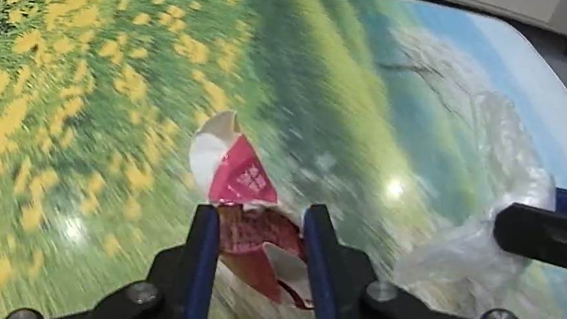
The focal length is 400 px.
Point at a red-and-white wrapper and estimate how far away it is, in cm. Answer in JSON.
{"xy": [262, 247], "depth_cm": 12.9}
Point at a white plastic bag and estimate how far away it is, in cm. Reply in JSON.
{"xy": [465, 259], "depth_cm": 13.2}
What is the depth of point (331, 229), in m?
0.105
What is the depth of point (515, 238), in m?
0.122
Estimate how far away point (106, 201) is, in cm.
18.0
